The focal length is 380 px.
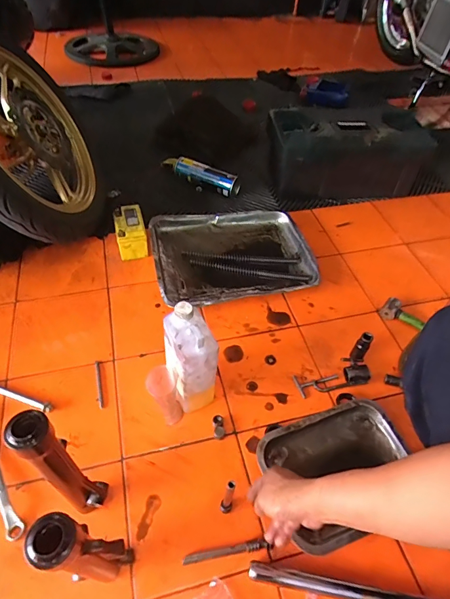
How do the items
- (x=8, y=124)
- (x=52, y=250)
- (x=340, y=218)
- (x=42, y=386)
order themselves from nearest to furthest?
(x=42, y=386), (x=8, y=124), (x=52, y=250), (x=340, y=218)

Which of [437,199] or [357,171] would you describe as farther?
[437,199]

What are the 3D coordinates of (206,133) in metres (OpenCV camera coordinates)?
(-0.067, -0.599, 1.378)

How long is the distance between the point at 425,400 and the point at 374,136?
0.846 m

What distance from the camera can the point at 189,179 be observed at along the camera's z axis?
119.1 centimetres

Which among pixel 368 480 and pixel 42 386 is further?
pixel 42 386

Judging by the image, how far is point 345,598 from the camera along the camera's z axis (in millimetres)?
534

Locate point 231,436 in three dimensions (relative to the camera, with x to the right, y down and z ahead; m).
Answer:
(0.011, 0.246, 0.684)

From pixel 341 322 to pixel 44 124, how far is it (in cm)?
83.8

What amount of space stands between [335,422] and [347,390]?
0.087 metres

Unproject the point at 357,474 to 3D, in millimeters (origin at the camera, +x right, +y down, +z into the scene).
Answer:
(152, 200, 439)

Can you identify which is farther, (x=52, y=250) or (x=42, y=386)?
(x=52, y=250)

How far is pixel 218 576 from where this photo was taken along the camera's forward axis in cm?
55.0

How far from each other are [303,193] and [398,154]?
0.914 ft

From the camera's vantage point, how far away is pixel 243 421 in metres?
0.706

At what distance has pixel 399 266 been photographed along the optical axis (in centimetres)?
101.4

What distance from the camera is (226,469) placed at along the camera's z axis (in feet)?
2.121

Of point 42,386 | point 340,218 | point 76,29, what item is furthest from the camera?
point 76,29

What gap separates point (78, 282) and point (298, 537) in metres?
0.705

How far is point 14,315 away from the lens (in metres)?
0.840

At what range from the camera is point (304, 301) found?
35.59 inches

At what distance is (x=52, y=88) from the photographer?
1.022m

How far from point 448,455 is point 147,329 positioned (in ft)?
1.971
